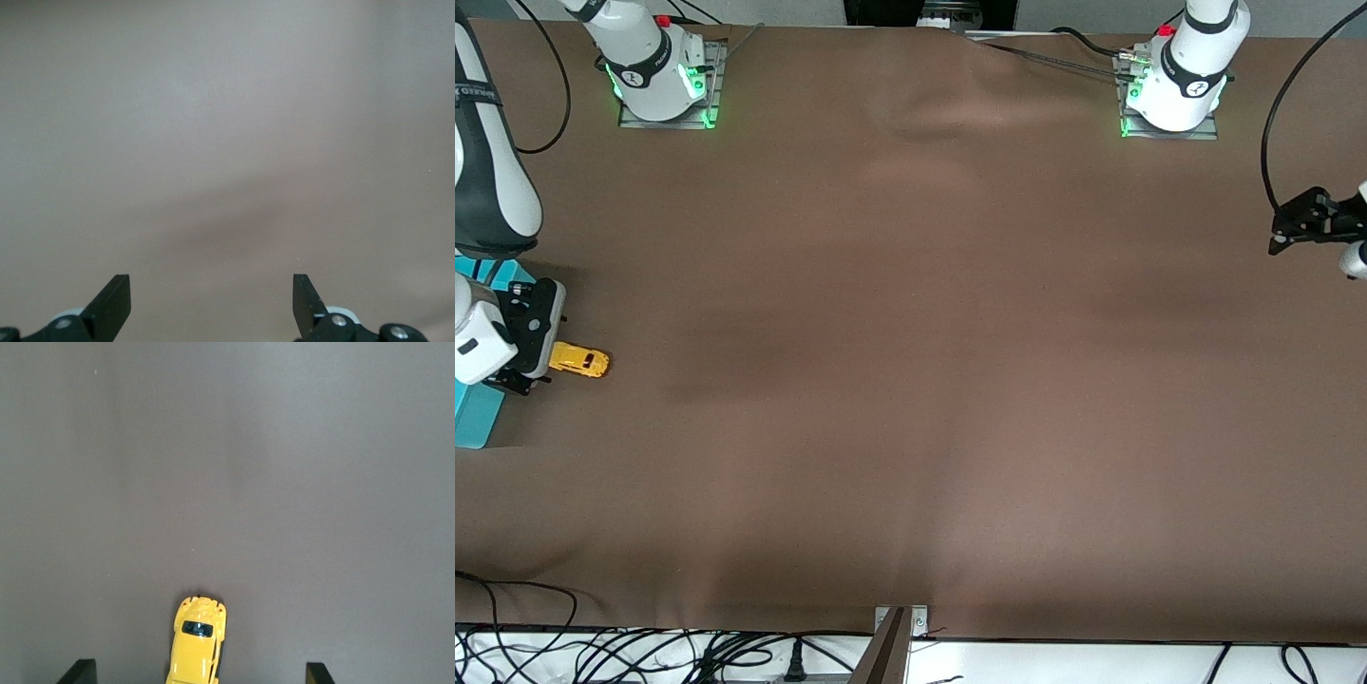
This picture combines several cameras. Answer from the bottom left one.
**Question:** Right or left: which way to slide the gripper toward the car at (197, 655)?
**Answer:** left

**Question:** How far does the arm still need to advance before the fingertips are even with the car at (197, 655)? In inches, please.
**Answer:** 5.3 in

